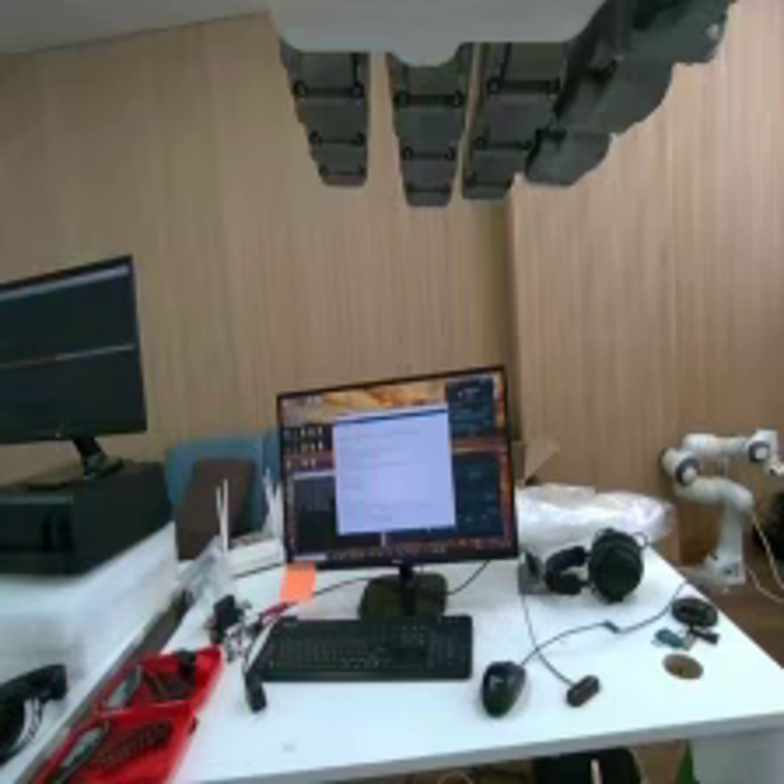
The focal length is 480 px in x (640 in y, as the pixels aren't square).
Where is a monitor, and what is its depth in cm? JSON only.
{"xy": [404, 474], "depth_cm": 108.2}
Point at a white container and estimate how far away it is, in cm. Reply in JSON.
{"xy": [78, 621], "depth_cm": 99.8}
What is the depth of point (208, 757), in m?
0.767
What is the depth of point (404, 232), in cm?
268.0
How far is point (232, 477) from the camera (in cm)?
239.1
